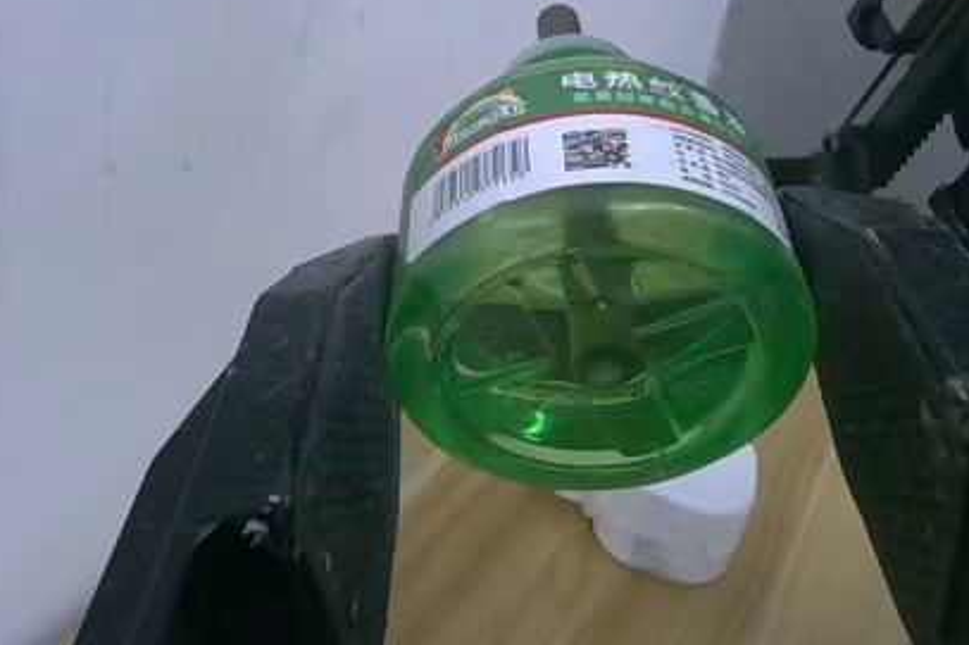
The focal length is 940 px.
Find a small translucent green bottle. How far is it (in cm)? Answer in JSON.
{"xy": [603, 308], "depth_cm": 9.1}
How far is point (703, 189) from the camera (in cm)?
8.5
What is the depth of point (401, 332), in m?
0.09
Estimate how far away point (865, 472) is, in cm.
8.1
